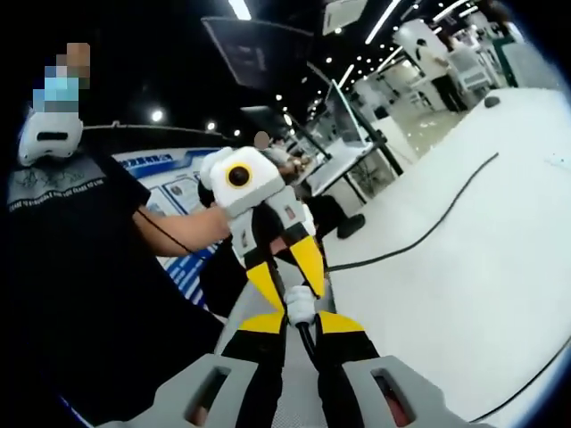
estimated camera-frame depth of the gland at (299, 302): 118 millimeters
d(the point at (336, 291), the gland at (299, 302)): 299 millimeters
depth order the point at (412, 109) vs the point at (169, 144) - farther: The point at (412, 109)
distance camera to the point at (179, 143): 2348 millimeters
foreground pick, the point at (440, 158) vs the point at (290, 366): The point at (290, 366)
